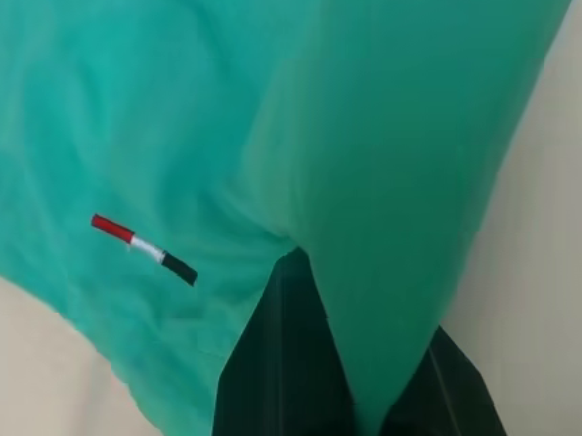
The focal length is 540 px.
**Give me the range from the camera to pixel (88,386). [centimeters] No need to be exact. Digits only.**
17

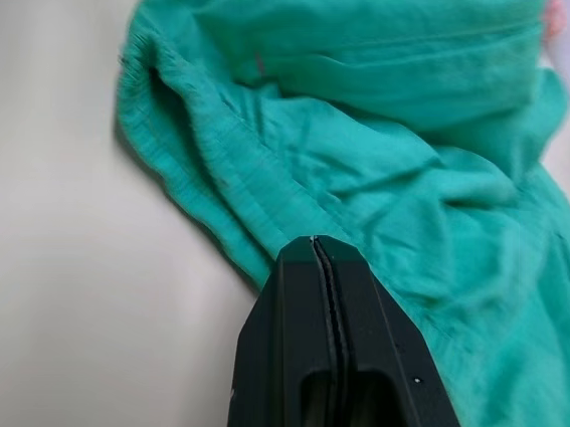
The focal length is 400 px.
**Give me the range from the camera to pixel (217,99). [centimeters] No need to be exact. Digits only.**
11

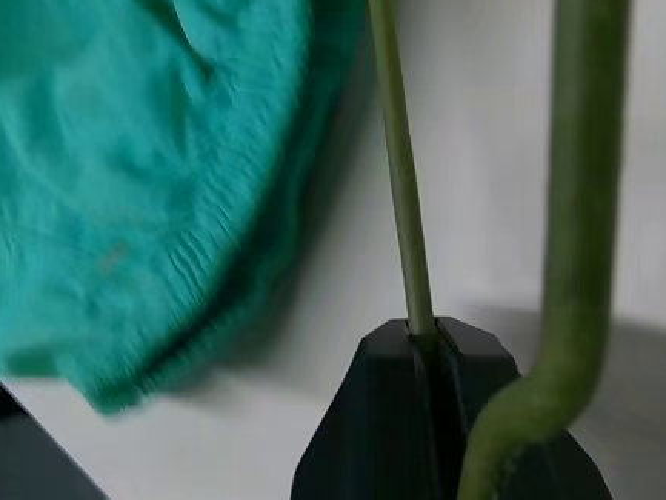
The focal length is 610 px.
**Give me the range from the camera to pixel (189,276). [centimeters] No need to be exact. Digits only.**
14

